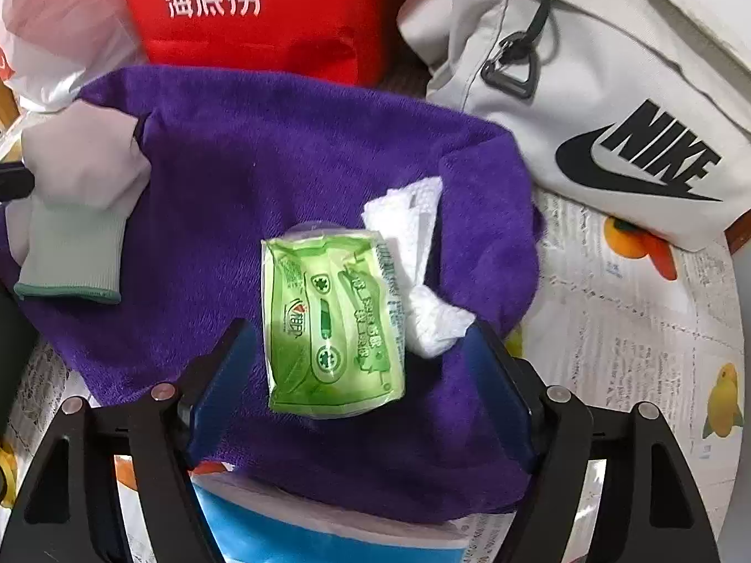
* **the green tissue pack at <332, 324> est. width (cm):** 5
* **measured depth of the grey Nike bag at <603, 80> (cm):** 14
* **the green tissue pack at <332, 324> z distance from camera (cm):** 12
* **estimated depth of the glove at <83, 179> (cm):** 15
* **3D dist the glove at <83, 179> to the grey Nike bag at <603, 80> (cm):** 30
